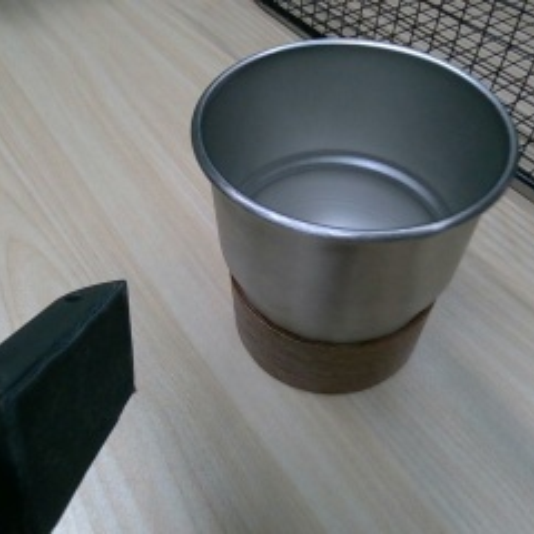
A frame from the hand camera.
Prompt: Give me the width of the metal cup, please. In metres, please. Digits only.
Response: 0.073

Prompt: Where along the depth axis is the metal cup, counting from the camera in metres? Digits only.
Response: 0.166

